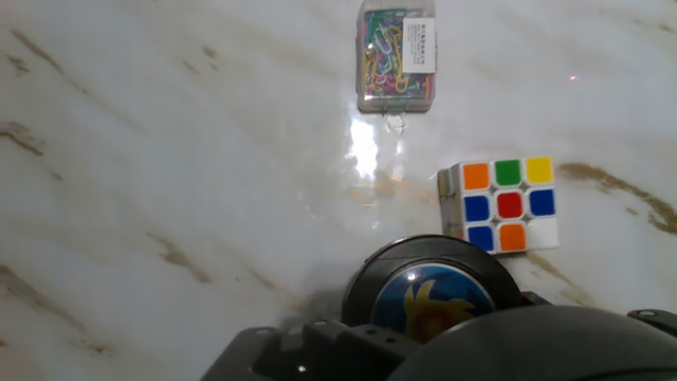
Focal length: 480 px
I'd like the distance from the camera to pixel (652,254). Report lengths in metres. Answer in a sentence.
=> The distance from the camera to pixel (652,254) is 0.332 m.
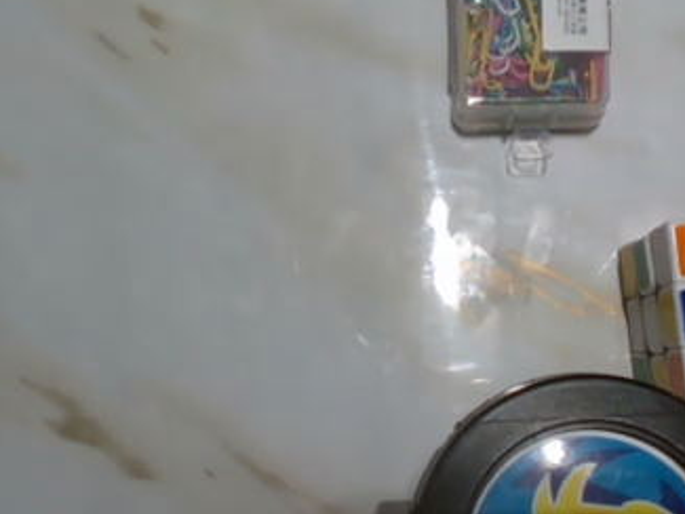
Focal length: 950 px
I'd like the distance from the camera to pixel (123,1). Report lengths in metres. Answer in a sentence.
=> The distance from the camera to pixel (123,1) is 0.347 m.
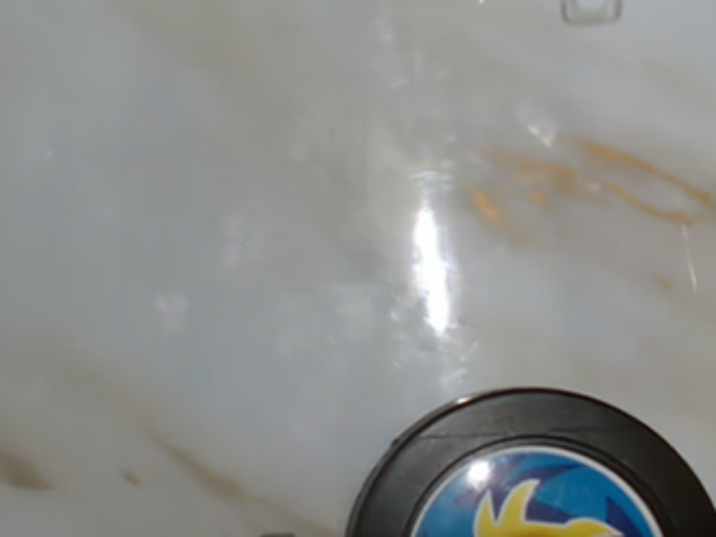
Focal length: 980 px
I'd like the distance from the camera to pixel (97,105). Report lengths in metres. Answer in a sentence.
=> The distance from the camera to pixel (97,105) is 0.231 m.
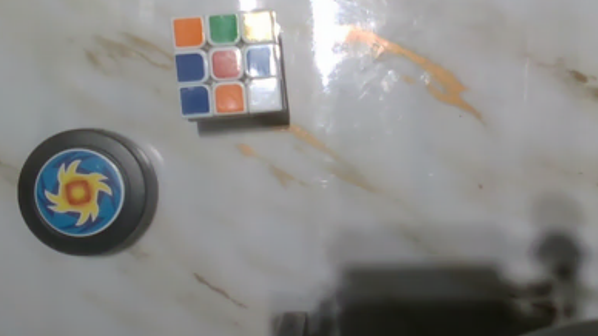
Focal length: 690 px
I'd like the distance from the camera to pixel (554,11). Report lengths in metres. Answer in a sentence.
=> The distance from the camera to pixel (554,11) is 0.415 m.
